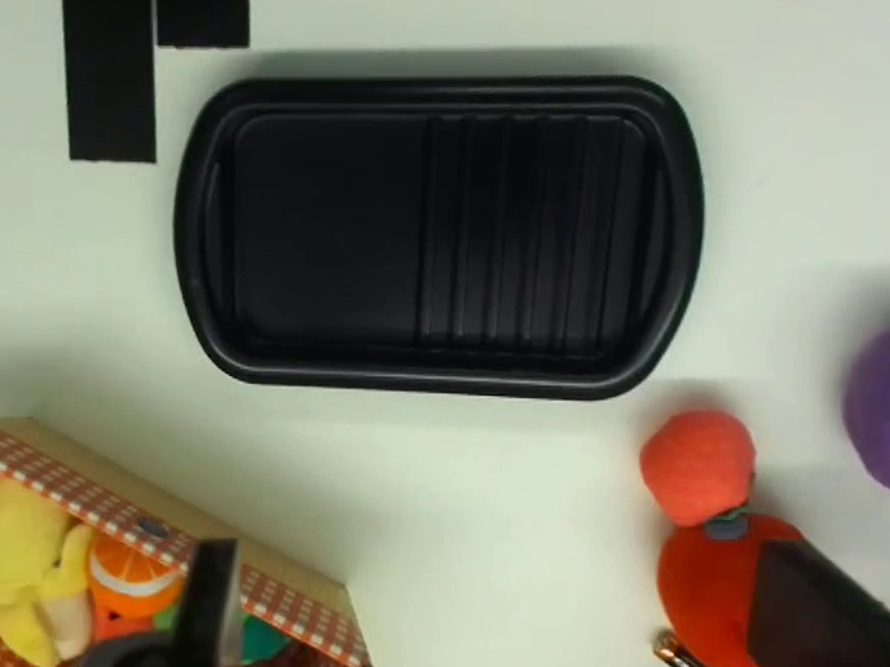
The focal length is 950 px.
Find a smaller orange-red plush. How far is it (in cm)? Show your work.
Position in the image: (696, 454)
Edge pixels: (679, 414), (720, 514)
Span in pixels = √((720 - 679)² + (514 - 414)²) = 108 px
Physical span ≈ 5.3 cm
Depth = focal length · physical span / span in pixels = 950 · 5.3 / 108 = 46.6 cm
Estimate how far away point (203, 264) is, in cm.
50.9
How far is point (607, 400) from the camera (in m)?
0.479
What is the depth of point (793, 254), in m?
0.465
